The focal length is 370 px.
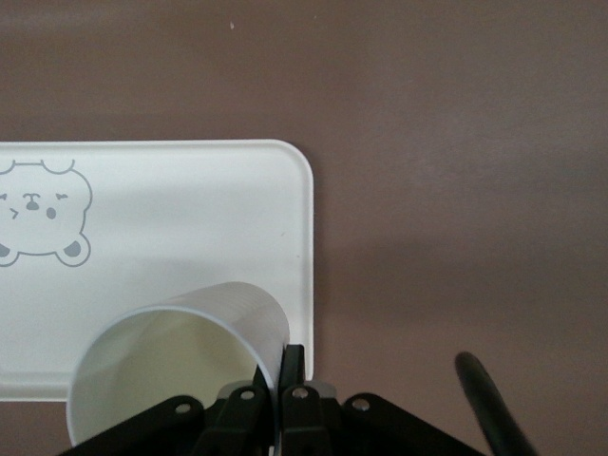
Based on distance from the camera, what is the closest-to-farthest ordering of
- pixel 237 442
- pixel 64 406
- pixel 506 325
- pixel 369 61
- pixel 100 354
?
pixel 237 442, pixel 100 354, pixel 369 61, pixel 506 325, pixel 64 406

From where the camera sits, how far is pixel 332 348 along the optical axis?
0.316 m

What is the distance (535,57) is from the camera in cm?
28.1

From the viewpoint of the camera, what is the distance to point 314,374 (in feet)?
1.049

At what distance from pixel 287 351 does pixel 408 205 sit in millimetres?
185

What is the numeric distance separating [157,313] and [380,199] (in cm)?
19.2

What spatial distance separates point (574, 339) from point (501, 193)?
0.142 metres

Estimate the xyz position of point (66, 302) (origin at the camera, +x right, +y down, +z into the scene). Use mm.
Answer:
(-208, 63, 316)

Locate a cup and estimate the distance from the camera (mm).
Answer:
[181, 370], 188 mm

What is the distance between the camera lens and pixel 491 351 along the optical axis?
31.2cm

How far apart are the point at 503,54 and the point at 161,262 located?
32.0 centimetres

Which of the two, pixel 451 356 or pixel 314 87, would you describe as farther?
pixel 451 356

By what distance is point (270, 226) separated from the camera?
0.985ft

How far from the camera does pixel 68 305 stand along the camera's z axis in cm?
31.6

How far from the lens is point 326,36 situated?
0.283 meters

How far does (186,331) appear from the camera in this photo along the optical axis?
7.80 inches

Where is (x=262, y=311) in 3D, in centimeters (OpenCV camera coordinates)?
(-2.2, 4.1, 18.4)

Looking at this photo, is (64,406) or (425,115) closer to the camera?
(425,115)
